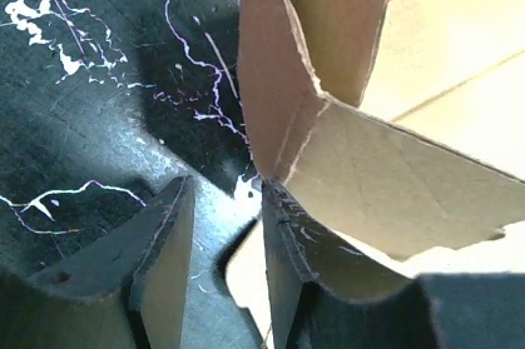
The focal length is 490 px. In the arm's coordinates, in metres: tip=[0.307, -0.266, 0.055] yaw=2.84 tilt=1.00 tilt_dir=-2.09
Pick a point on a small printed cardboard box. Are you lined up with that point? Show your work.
Small printed cardboard box: pixel (435, 45)
Going straight down, the gripper lands at: (191, 188)
Gap right in the image ≈ 0.098 m
Gap up in the image ≈ 0.061 m
Image right, in the arm's axes = (cos(yaw), sin(yaw)) = (cos(2.84), sin(2.84)) = (-0.955, 0.297)
Image up, in the arm's axes = (-sin(yaw), cos(yaw)) = (-0.297, -0.955)
Move = gap right · image right + gap up · image up = 0.098 · (-0.955, 0.297) + 0.061 · (-0.297, -0.955) = (-0.112, -0.029) m
New position = tip + move = (0.307, -0.266) + (-0.112, -0.029) = (0.195, -0.295) m
Length of the move = √((-0.112)² + (-0.029)²) = 0.116 m
Lined up (within 0.02 m)? 0.116 ≥ 0.02, so no
